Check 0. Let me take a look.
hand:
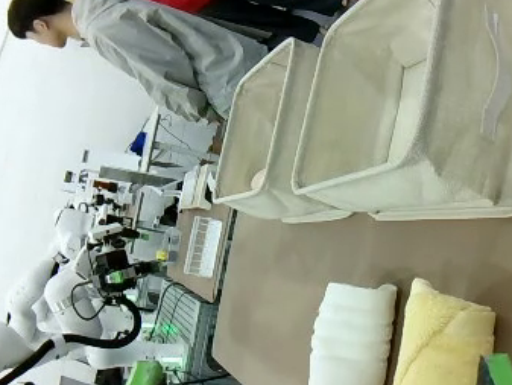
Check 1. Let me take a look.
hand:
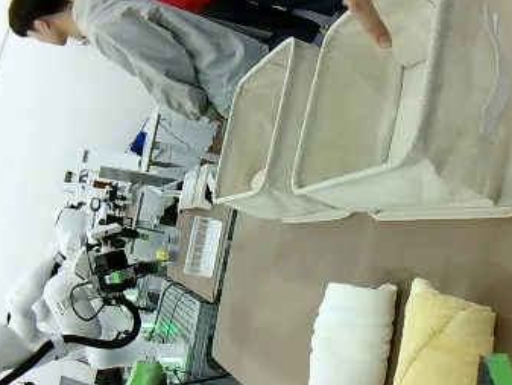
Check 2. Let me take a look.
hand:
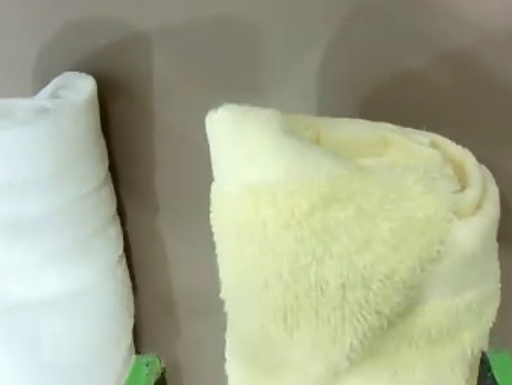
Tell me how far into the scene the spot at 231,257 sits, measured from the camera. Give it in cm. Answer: Looks like 13.2 cm.
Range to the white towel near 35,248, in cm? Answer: It's about 21.6 cm away.
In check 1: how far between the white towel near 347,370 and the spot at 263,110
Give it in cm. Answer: Estimated: 50.5 cm.
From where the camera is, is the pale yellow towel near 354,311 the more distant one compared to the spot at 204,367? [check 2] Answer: no
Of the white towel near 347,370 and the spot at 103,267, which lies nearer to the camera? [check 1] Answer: The white towel near 347,370, by the look of it.
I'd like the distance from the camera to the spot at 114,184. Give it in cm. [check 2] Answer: Estimated at 26.1 cm.
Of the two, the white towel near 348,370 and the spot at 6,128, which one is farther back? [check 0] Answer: My answer is the spot at 6,128.
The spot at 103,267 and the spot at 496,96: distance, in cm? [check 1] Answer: It comes to 95.6 cm.
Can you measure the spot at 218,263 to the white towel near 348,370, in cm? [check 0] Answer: It comes to 145.7 cm.
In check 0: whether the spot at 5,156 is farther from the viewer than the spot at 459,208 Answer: yes
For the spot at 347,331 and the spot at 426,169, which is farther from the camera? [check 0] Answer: The spot at 347,331 is more distant.
